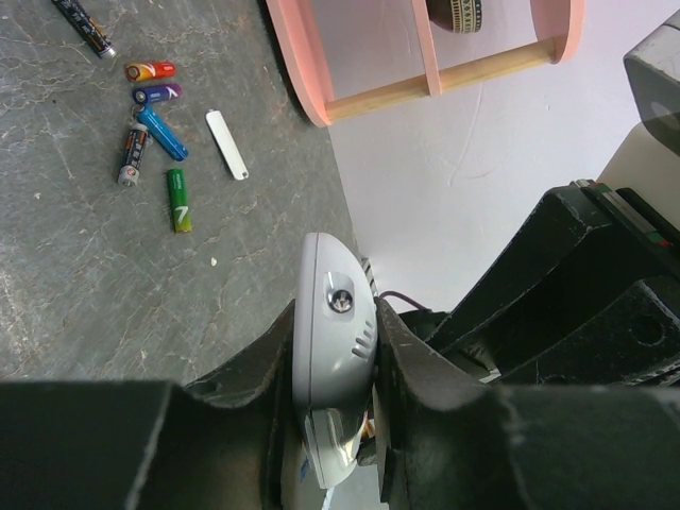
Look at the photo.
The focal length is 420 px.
**Question:** Which is nearer to the camera, would you say: the pink stand located at 309,64 or the remote control located at 332,356? Tell me briefly.
**Answer:** The remote control, I think.

**Question:** Could you tell me how far apart the remote control located at 332,356 and the point at 264,292 really are? Tell me briefly.
**Answer:** approx 30.4 centimetres

**Question:** How far away does the point at 19,146 sit from the point where this was shot? Tell me briefly.
**Answer:** About 18.4 centimetres from the camera.

**Question:** How far from the camera would you say the point at 643,373 is? Tell me briefly.
**Answer:** Around 11.1 centimetres.

